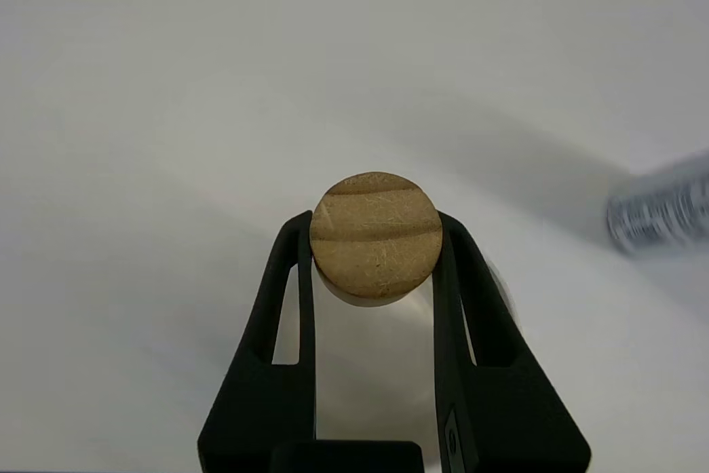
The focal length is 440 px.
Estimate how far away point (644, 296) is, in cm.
27.2
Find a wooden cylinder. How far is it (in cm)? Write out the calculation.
Position in the image: (376, 234)
Edges: (311, 221), (440, 251)
Span in the image = √((440 − 311)² + (251 − 221)²) = 132 px
Actual span ≈ 3.6 cm
Depth = focal length × actual span ÷ span in the image = 440 × 3.6 ÷ 132 = 12.0 cm
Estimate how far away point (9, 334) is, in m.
0.242
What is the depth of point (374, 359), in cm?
24.3
